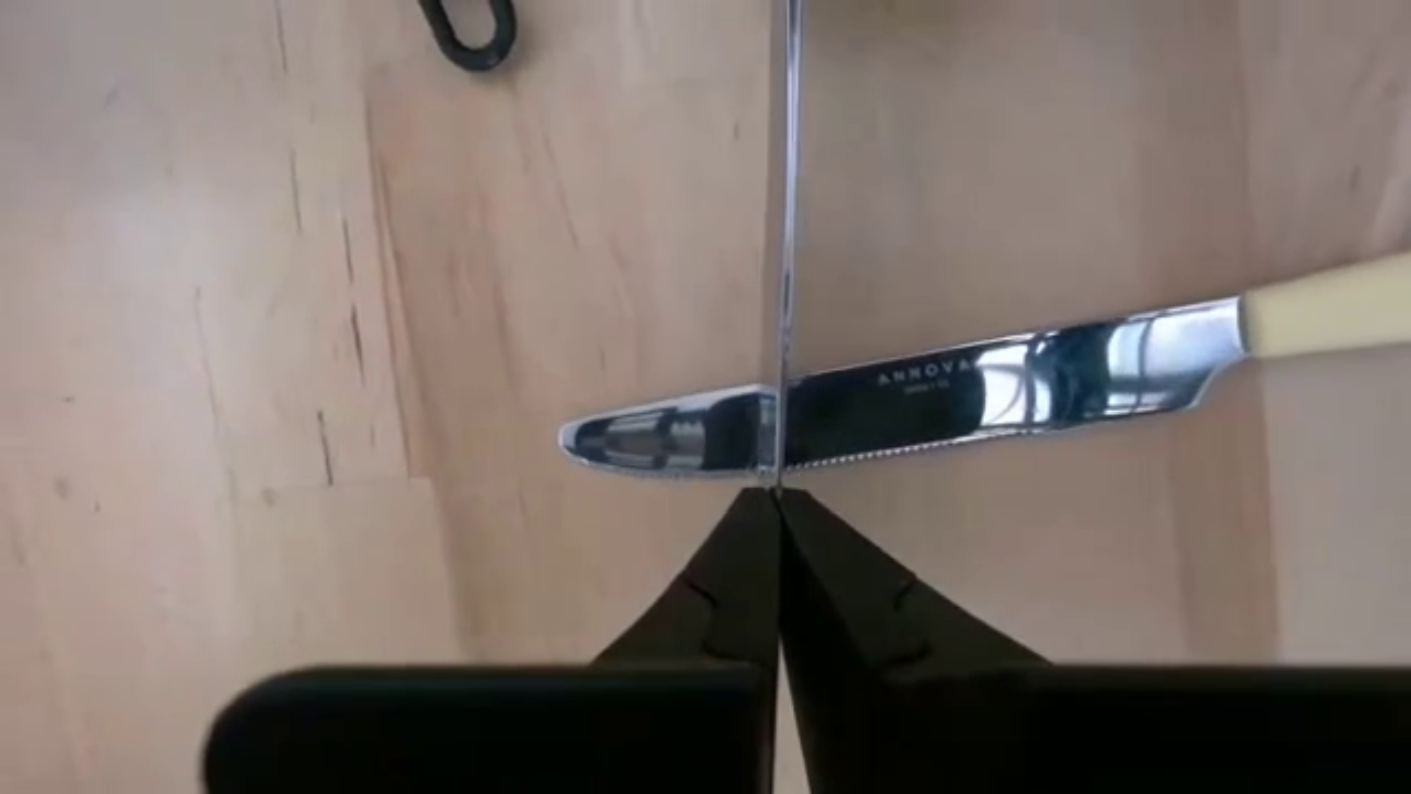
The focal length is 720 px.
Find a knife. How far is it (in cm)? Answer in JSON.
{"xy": [1041, 382], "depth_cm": 10.4}
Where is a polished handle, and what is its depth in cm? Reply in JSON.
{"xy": [1339, 309], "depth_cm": 9.7}
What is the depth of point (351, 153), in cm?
11.6
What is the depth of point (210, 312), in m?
0.12
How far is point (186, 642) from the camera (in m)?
0.13
